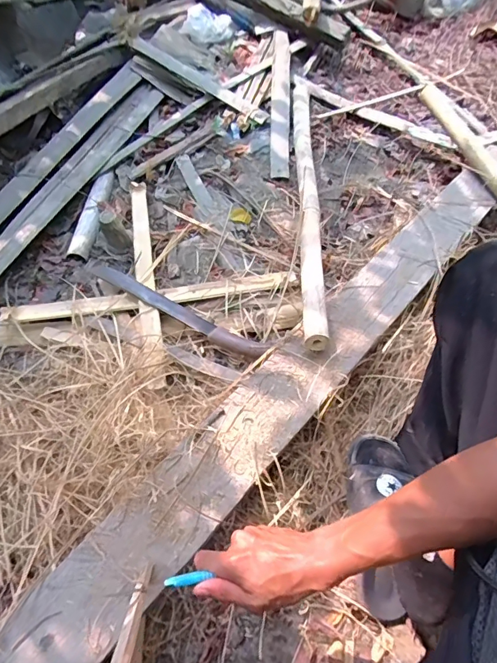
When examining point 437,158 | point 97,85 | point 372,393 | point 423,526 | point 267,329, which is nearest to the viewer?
point 423,526

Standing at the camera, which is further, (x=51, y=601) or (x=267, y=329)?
(x=267, y=329)

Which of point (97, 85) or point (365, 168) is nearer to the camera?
point (365, 168)

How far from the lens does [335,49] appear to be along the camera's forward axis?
1.361m

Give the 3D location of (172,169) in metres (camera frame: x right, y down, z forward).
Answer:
(-0.191, -0.408, 1.131)

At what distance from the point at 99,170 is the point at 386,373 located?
0.853m

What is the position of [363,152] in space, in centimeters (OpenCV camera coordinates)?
(28.8, -44.9, 112.6)

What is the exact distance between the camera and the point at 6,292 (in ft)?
3.161

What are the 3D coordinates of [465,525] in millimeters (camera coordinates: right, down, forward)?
(172, 154, 357)

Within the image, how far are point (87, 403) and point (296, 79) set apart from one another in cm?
110.0

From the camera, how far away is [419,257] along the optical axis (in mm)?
803

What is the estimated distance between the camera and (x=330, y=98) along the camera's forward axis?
1261mm

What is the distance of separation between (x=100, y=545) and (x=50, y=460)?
181 millimetres

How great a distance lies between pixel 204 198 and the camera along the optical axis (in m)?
1.044

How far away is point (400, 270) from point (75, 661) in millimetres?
714

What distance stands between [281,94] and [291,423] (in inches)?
37.53

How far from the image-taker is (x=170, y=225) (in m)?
1.045

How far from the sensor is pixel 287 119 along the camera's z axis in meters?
1.168

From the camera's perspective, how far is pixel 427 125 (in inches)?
43.56

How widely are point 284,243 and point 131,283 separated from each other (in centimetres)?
33.2

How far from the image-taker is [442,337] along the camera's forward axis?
504mm

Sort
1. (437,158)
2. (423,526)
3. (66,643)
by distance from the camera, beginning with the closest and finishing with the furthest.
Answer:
1. (423,526)
2. (66,643)
3. (437,158)

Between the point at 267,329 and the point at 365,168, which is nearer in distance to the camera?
the point at 267,329
